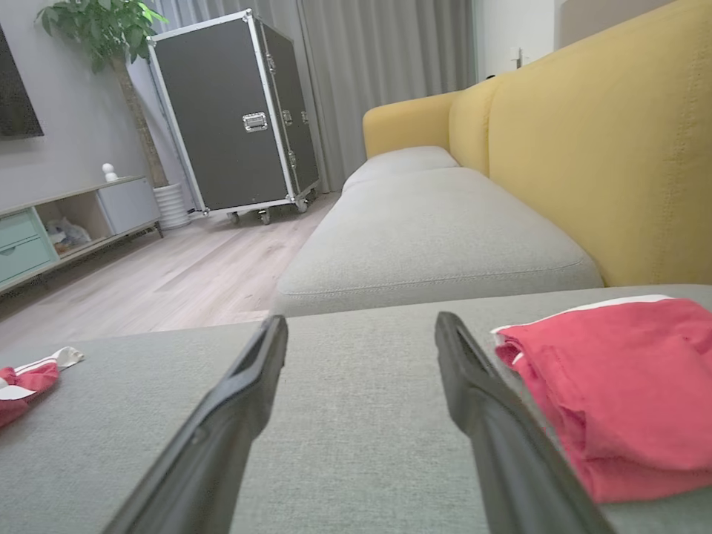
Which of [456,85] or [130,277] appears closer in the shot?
[130,277]

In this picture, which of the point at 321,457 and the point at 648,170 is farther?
the point at 648,170

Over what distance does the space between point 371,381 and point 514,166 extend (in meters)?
1.026

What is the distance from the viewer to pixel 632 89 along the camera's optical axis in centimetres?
50.9

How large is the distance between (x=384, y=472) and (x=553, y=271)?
1.538 feet

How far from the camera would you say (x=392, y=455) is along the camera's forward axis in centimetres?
21.9

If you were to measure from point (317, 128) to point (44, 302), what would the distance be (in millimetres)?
2523

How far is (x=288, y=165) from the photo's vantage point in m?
2.612

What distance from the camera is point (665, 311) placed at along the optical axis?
0.884 feet

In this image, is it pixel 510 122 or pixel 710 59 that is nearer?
pixel 710 59

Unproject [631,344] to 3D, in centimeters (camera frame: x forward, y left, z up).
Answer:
(24.1, -18.7, -5.2)

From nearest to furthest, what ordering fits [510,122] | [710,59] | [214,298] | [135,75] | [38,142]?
1. [710,59]
2. [510,122]
3. [214,298]
4. [38,142]
5. [135,75]

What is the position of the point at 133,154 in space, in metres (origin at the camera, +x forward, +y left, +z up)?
(3.164, 1.893, 0.952)

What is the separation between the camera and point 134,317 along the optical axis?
151.9 cm

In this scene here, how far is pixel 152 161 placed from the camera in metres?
3.081

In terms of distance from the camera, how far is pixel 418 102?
2.619 metres

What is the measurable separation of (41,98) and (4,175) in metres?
0.639

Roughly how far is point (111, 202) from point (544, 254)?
8.934 ft

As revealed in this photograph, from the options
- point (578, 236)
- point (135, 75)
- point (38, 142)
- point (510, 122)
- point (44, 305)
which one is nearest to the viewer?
point (578, 236)

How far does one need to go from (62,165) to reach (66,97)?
512 mm

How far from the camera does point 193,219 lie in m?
3.428

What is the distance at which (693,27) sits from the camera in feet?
1.403

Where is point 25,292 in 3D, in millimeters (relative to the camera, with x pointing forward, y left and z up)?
(2167, 2010, -153)
